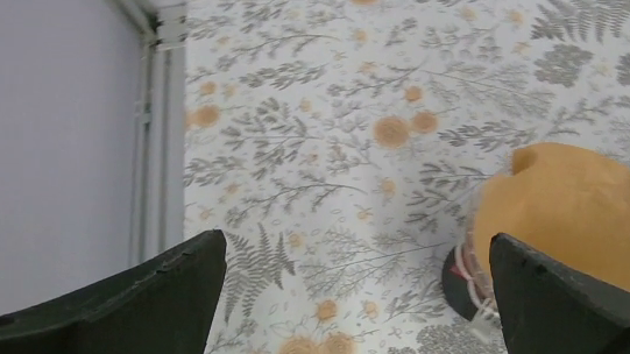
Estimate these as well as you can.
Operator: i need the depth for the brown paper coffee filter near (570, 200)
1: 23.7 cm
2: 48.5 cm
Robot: 1
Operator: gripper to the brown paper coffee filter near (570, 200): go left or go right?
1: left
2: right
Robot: 2
